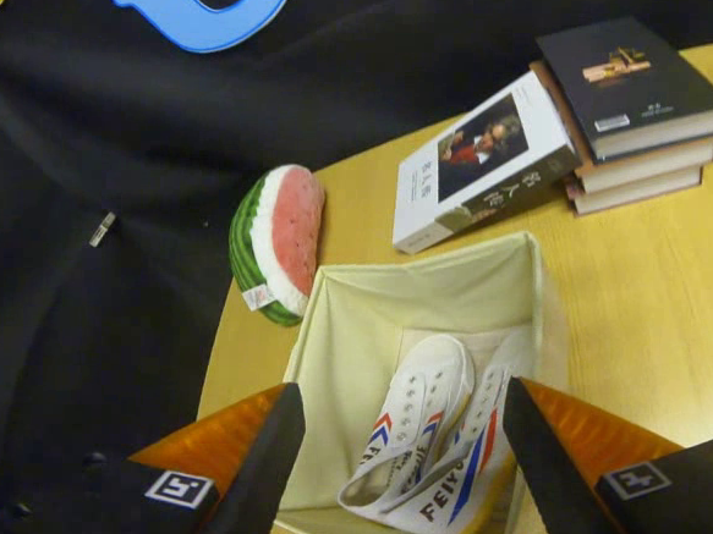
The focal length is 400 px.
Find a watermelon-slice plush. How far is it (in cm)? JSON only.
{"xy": [278, 241], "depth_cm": 55.3}
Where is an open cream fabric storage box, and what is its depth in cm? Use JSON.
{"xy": [409, 291], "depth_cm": 35.7}
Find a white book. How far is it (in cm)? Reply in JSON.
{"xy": [483, 175], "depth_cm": 45.1}
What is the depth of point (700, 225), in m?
0.359
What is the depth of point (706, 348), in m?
0.285
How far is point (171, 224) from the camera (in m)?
0.936
